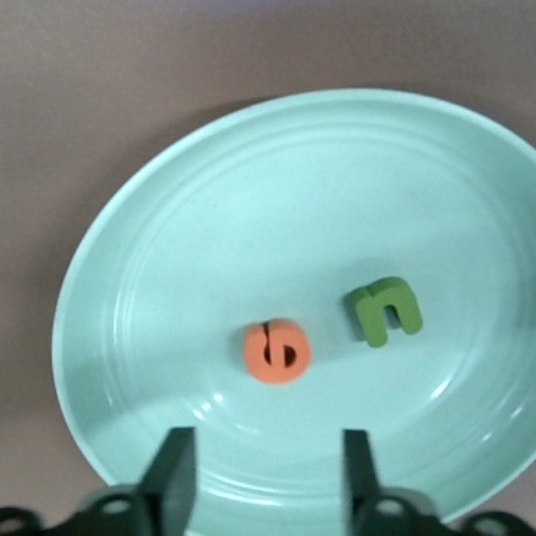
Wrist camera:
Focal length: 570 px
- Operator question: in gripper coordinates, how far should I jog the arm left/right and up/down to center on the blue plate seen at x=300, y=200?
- Right 0.8cm, then up 7.4cm.
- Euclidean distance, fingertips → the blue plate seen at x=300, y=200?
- 8.7cm.
